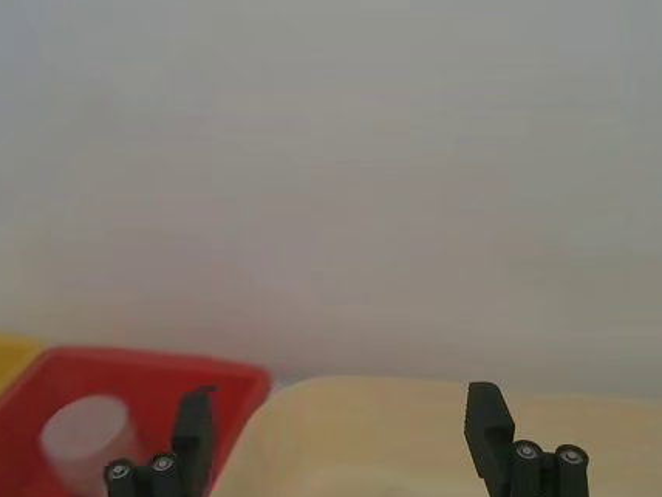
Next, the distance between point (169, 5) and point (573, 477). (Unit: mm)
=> Straight line: 314 millimeters.
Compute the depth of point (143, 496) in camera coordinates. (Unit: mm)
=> Depth: 140 millimeters.
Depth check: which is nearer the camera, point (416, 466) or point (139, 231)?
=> Point (416, 466) is the nearer one.
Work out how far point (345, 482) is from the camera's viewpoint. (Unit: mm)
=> Approximately 389 millimeters.
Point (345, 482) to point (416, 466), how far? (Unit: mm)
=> Roughly 48 millimeters.
